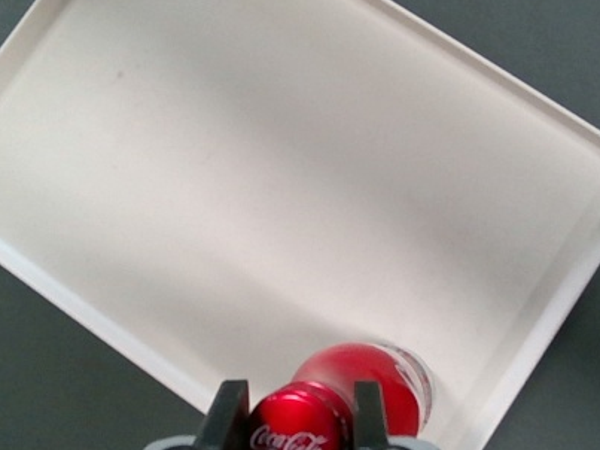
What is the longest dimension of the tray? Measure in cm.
38
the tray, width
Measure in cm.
27
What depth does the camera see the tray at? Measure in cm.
36
